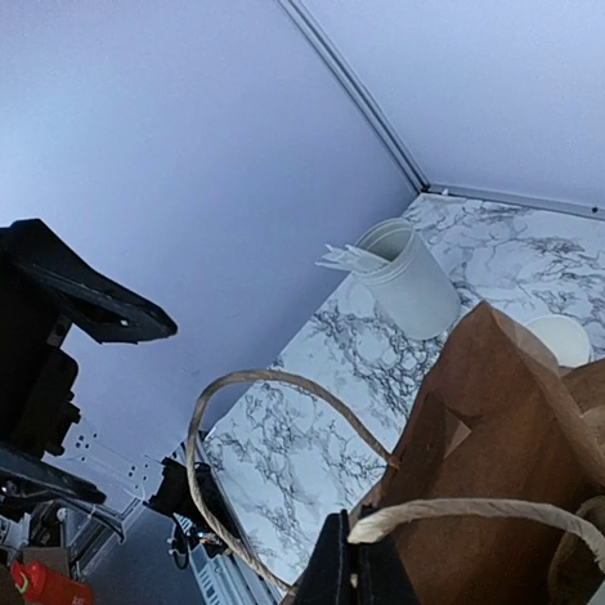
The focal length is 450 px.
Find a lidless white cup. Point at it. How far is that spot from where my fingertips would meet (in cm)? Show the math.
Where the fingertips would meet: at (353, 529), depth ≈ 9.4 cm
Lidless white cup: at (412, 288), depth ≈ 59.6 cm
Ahead = object depth − fingertip depth = 59.6 − 9.4 = 50.2 cm
Right of the fingertips ≈ 8.6 cm
Down from the fingertips ≈ -7.3 cm
Distance = √(ahead² + right² + down²) = √(50.2² + 8.6² + (-7.3)²) = 51.5 cm
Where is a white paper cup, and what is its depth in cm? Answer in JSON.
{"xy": [563, 335], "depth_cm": 38.4}
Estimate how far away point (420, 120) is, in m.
0.807
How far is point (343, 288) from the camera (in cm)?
88.4
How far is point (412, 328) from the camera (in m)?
0.649
